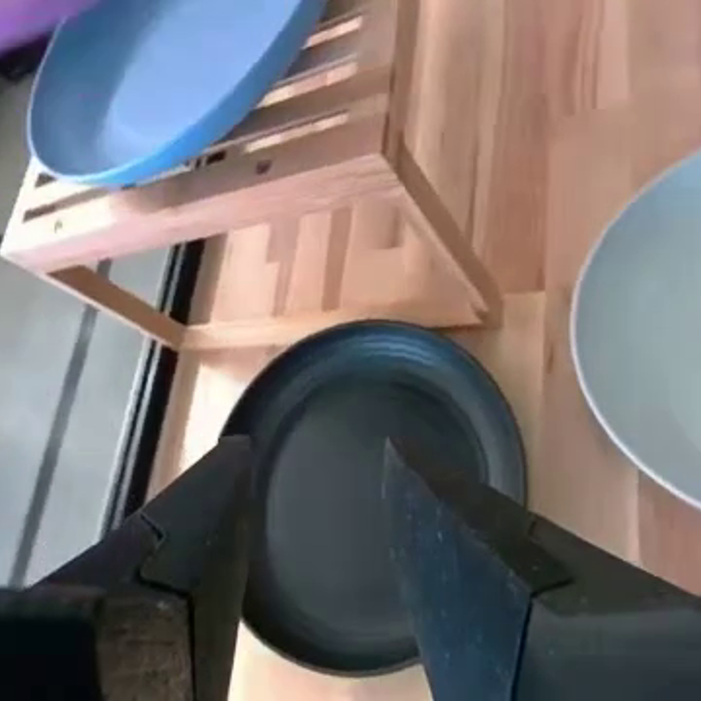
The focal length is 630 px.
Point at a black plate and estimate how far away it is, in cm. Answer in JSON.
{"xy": [374, 380], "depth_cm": 38.7}
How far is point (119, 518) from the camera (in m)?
0.46
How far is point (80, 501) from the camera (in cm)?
177.9
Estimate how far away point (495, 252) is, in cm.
38.3
